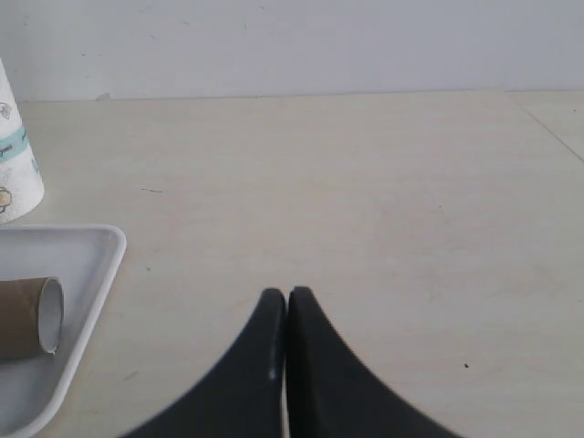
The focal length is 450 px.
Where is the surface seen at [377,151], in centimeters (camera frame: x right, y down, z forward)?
(9.8, -5.4, 50.8)

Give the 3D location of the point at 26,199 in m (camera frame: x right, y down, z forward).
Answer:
(-0.247, -0.001, 0.423)

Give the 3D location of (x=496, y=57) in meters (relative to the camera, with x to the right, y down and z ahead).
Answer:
(0.278, -0.191, 0.611)

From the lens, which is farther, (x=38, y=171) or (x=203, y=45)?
(x=203, y=45)

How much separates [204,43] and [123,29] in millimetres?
103

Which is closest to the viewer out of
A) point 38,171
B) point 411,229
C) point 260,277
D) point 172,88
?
point 260,277

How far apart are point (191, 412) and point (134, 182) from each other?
43.0 centimetres

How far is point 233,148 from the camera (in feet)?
1.710

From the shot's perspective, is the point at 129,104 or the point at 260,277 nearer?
the point at 260,277

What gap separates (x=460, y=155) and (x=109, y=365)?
39.8cm

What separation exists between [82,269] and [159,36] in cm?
35.0

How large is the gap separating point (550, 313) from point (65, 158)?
1.611ft

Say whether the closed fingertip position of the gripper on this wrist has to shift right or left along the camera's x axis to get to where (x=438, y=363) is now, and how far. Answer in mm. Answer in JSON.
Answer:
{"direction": "right", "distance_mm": 94}

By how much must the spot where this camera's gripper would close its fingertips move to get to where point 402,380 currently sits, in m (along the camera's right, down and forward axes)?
(0.069, 0.079, 0.158)

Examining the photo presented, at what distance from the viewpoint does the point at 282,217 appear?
0.412 metres

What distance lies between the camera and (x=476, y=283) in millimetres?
343

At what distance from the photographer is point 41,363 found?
0.952ft

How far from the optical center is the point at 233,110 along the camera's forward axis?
60.5cm

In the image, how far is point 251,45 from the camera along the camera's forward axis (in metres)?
0.594

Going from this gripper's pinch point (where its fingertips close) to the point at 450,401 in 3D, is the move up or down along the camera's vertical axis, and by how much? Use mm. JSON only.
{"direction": "down", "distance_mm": 87}

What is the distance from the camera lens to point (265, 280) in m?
0.348

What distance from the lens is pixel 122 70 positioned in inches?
24.15

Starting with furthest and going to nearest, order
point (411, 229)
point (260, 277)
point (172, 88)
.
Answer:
point (172, 88), point (411, 229), point (260, 277)

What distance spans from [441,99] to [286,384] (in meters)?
0.590

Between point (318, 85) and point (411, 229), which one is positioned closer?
point (411, 229)

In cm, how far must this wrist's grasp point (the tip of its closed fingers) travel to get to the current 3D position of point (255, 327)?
2.8

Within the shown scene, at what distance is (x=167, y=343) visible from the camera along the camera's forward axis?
0.303 metres
